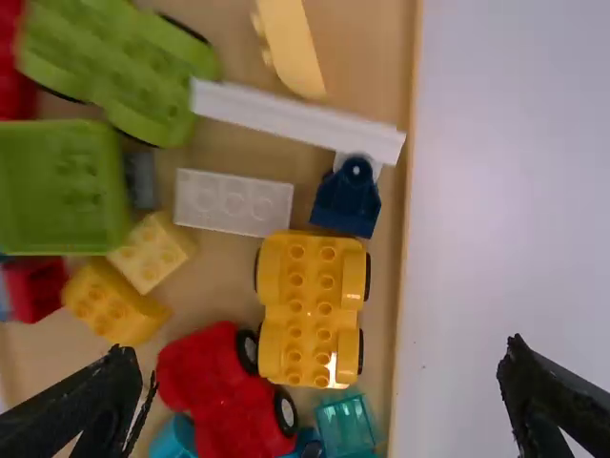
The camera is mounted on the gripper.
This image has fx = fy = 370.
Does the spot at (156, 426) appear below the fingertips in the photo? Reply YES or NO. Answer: YES
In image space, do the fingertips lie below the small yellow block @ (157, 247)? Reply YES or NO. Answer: YES
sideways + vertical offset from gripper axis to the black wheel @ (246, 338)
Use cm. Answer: 4.1 cm left, then 8.6 cm down
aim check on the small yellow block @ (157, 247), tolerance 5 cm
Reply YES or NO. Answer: NO
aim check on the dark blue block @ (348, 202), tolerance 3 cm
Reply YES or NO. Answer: YES
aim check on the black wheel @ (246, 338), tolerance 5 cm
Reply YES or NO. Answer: NO
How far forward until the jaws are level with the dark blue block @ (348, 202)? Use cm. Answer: Approximately 10.2 cm
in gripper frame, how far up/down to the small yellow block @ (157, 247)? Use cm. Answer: 2.9 cm down
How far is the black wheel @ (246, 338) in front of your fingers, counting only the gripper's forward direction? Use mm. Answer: Approximately 106 mm
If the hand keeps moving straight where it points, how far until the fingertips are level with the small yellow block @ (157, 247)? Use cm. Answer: Approximately 11.8 cm
